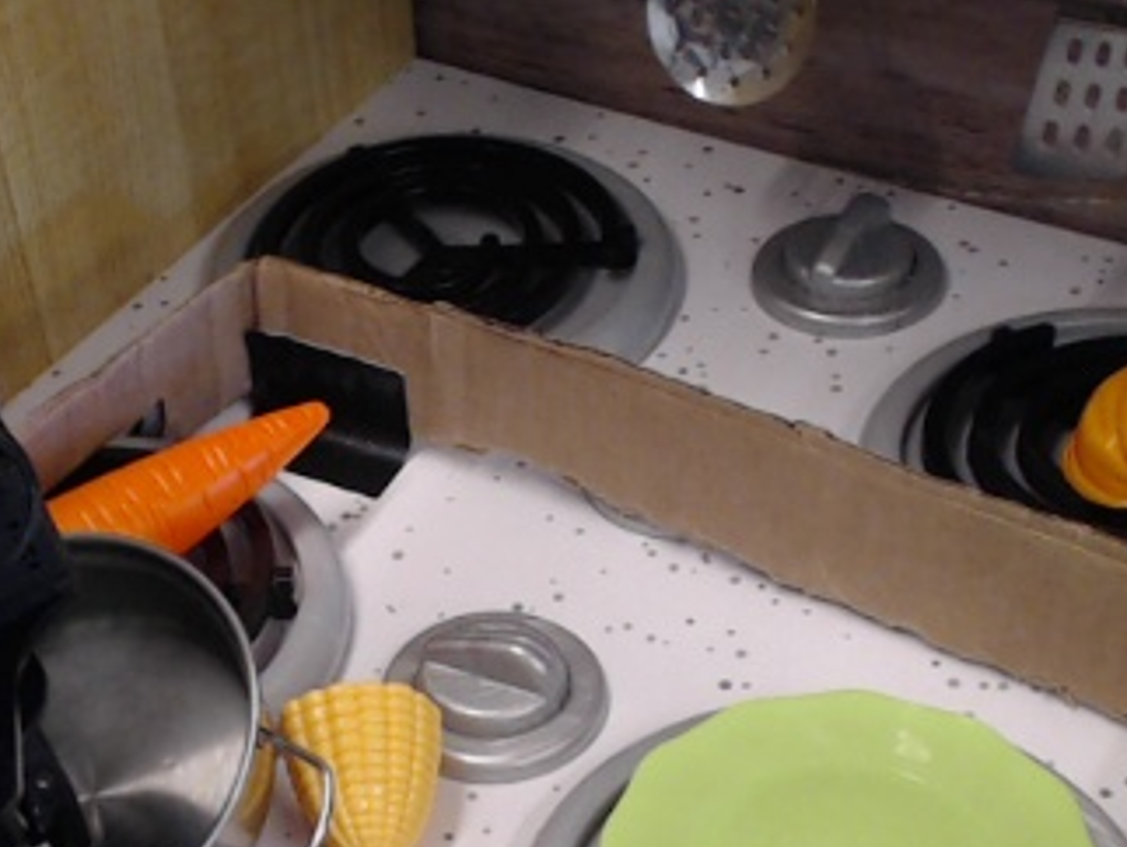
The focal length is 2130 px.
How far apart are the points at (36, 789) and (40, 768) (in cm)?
0.6
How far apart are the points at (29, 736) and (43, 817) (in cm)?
1.8
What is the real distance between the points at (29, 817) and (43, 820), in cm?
0.4
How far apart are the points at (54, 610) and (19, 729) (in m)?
0.02
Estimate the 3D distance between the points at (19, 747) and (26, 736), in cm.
0.3
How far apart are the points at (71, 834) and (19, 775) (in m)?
0.03
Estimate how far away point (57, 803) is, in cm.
41.2
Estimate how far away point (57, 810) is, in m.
0.41
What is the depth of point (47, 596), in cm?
40.0
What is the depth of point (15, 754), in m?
0.39
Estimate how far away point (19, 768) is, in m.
0.40
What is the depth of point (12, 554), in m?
0.39
